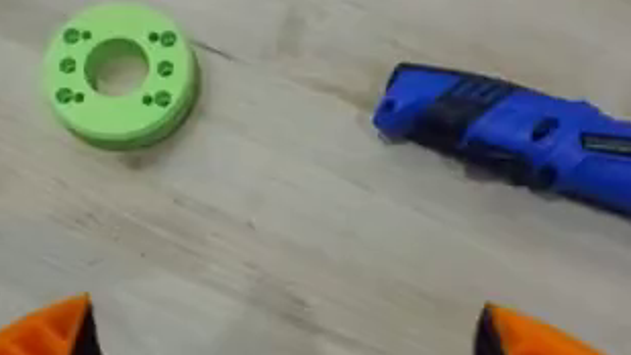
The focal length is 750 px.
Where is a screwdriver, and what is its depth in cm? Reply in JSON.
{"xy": [564, 149], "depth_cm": 39.5}
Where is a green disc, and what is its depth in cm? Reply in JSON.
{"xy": [115, 31], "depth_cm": 44.1}
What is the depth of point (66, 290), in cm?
42.8
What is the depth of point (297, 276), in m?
0.426
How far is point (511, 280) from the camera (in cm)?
42.2
